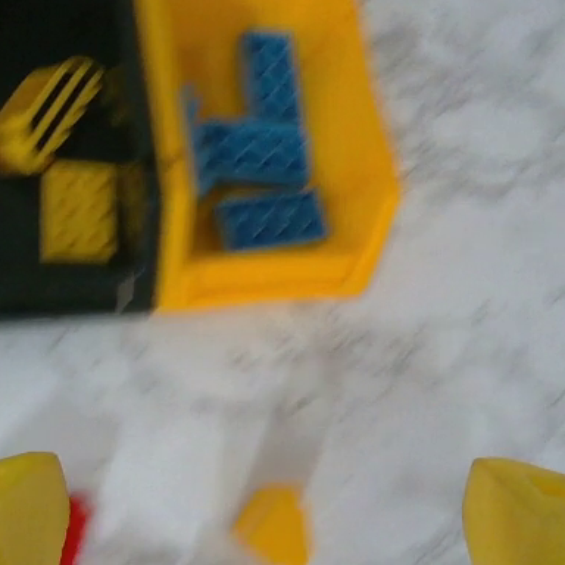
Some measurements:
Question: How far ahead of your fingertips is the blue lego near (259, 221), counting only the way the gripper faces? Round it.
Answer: The fingertips would draw level with the blue lego near (259, 221) after a forward move of 23 cm.

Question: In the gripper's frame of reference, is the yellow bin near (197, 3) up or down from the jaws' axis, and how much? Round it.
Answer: For the arm to point straight at the yellow bin near (197, 3), its up/down shift in the gripper frame is 6 cm up.

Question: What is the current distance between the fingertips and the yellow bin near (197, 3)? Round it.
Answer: The yellow bin near (197, 3) lies roughly 30 cm from the fingertips.

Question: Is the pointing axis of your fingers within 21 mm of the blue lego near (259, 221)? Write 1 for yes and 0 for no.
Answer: 0

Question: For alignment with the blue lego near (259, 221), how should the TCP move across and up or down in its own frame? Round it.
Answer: To line the gripper up with the blue lego near (259, 221) in its own frame, it should move 1 cm left and 4 cm down.

